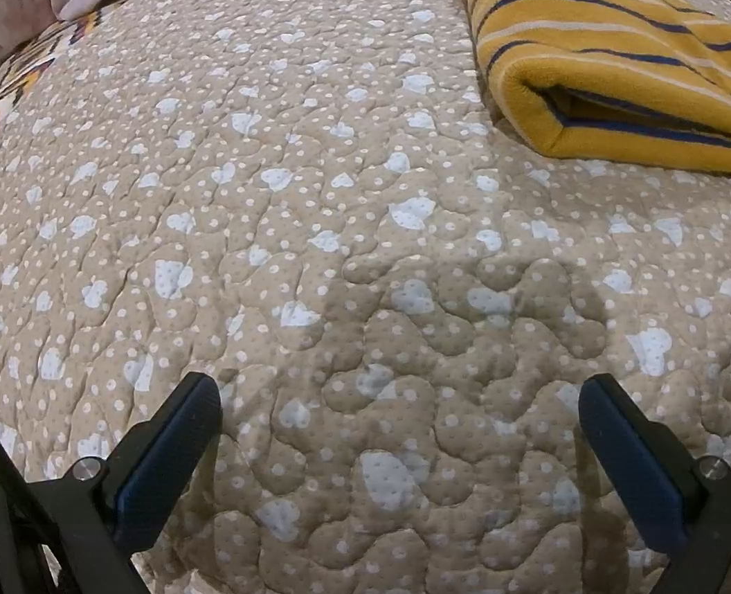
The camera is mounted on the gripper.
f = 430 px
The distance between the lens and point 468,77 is 20.9 centimetres.
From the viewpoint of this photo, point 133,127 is 20.2 centimetres away.
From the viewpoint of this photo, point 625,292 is 13.5 centimetres away.
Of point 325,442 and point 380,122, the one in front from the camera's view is point 325,442.
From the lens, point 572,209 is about 15.7 centimetres away.
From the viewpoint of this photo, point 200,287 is 14.6 centimetres away.
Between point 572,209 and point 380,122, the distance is 9.8 centimetres.
